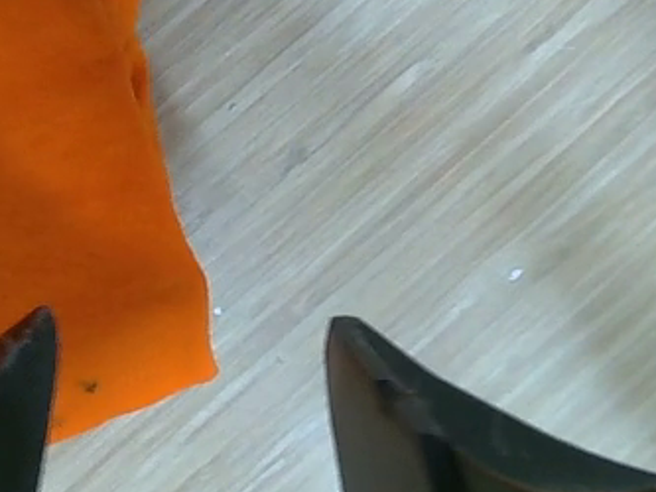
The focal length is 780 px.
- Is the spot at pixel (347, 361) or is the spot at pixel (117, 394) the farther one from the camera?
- The spot at pixel (117, 394).
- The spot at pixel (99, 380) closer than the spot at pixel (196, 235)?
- Yes.
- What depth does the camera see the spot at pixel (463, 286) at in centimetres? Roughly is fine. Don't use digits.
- Twenty-six centimetres.
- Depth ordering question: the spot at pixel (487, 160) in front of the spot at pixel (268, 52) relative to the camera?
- No.
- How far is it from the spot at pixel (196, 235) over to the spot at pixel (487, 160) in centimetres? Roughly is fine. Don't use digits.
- Nine centimetres.
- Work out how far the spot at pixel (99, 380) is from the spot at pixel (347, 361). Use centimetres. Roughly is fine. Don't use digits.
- Seven centimetres.
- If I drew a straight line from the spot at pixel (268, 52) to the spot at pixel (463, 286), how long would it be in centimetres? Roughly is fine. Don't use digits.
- Ten centimetres.
